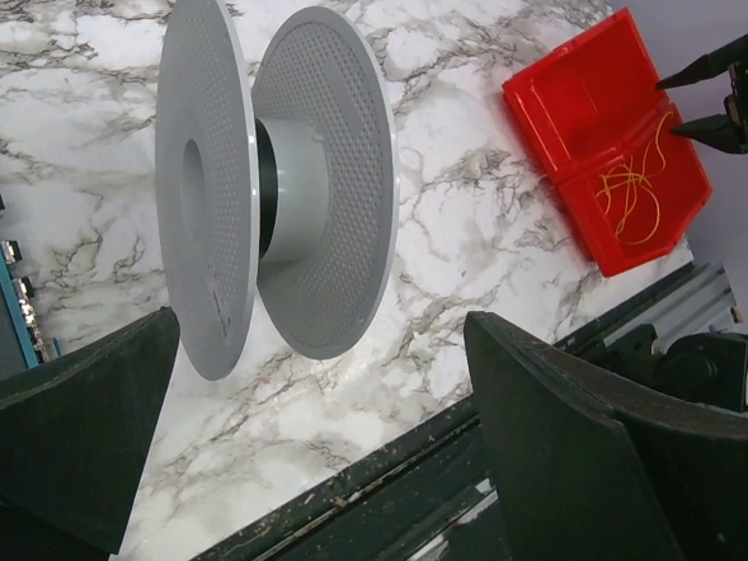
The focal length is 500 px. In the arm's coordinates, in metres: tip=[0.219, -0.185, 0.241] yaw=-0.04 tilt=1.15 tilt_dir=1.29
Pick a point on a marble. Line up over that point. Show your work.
Marble: at (50, 37)
Spot straight below the gripper: (246, 338)
Error right in the picture ≈ -0.100 m
Error up in the picture ≈ 0.207 m
Picture right, in the arm's axes = (cos(yaw), sin(yaw)) = (cos(-0.04), sin(-0.04)) = (0.999, -0.040)
Picture up, in the arm's axes = (-sin(yaw), cos(yaw)) = (0.040, 0.999)
Move = error right * picture right + error up * picture up = -0.100 * (0.999, -0.040) + 0.207 * (0.040, 0.999) = (-0.092, 0.211) m
Target = tip + move = (0.219, -0.185) + (-0.092, 0.211) = (0.127, 0.026) m
Length of the move = sqrt((-0.092)^2 + 0.211^2) = 0.230 m
Lined up before moving (within 0.02 m)? 0.230 >= 0.02, so no
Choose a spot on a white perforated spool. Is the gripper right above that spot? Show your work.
White perforated spool: at (318, 78)
Spot straight below the gripper: (246, 338)
Error right in the picture ≈ 0.034 m
Error up in the picture ≈ 0.136 m
Picture right, in the arm's axes = (cos(yaw), sin(yaw)) = (cos(-0.04), sin(-0.04)) = (0.999, -0.040)
Picture up, in the arm's axes = (-sin(yaw), cos(yaw)) = (0.040, 0.999)
Move = error right * picture right + error up * picture up = 0.034 * (0.999, -0.040) + 0.136 * (0.040, 0.999) = (0.039, 0.135) m
Target = tip + move = (0.219, -0.185) + (0.039, 0.135) = (0.258, -0.050) m
Length of the move = sqrt(0.039^2 + 0.135^2) = 0.141 m
Lined up (within 0.02 m)? 0.141 >= 0.02, so no
